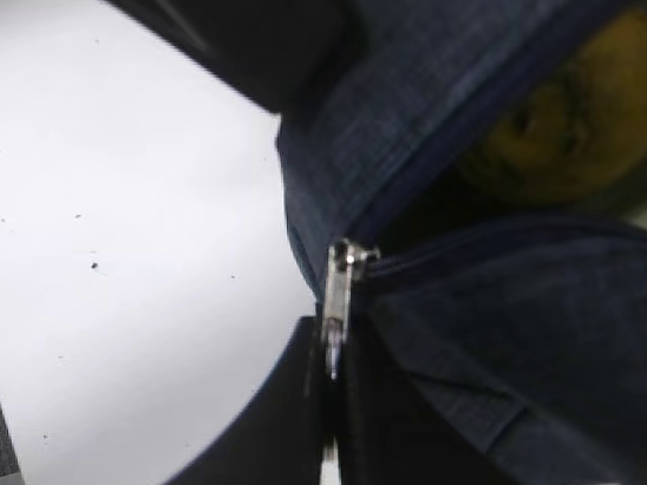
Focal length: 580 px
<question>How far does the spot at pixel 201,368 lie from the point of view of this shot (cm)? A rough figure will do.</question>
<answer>roughly 27 centimeters</answer>
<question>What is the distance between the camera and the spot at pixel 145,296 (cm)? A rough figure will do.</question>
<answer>roughly 29 centimeters</answer>
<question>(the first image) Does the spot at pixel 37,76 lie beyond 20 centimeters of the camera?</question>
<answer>yes</answer>
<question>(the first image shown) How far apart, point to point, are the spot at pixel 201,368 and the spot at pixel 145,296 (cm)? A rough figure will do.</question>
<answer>roughly 5 centimeters</answer>
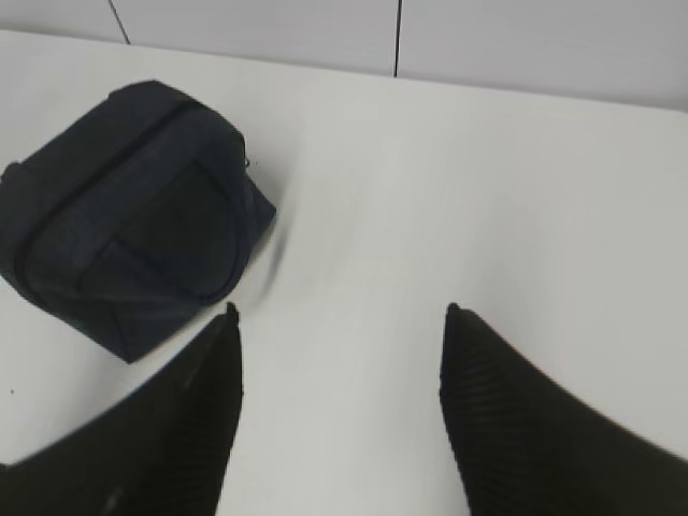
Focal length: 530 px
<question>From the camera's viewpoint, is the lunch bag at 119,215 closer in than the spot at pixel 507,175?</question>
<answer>yes</answer>
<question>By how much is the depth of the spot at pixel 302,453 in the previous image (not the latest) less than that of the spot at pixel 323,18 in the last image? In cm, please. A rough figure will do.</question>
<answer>60 centimeters</answer>
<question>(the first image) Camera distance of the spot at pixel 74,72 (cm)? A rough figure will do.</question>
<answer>roughly 37 centimeters</answer>
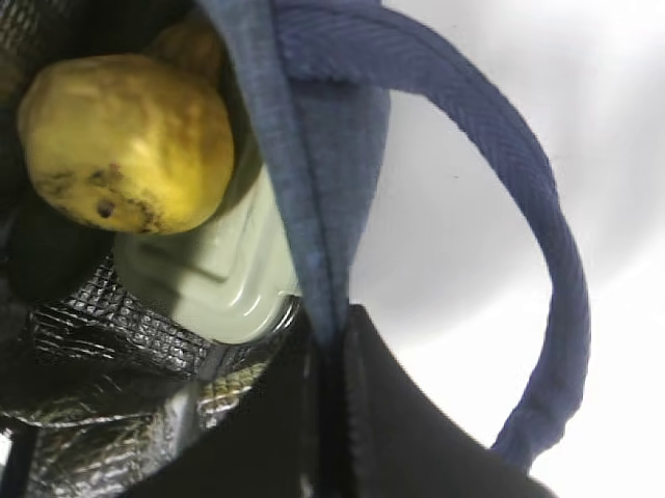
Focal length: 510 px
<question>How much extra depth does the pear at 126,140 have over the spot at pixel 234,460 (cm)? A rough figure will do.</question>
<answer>roughly 11 centimeters</answer>
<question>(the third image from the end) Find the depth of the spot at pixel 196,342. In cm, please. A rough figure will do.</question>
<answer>roughly 28 centimeters</answer>
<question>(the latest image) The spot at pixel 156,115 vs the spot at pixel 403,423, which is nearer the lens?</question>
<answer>the spot at pixel 403,423</answer>
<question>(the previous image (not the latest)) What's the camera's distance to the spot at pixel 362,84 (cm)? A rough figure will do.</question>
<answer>roughly 74 centimeters</answer>
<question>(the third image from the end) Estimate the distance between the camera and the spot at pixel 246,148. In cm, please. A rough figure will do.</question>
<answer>roughly 32 centimeters</answer>
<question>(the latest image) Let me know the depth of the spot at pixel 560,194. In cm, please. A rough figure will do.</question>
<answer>roughly 23 centimeters</answer>
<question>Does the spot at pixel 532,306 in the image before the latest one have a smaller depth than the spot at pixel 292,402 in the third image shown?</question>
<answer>no</answer>
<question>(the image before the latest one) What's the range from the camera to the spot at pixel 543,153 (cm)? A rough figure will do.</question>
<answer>roughly 66 centimeters</answer>
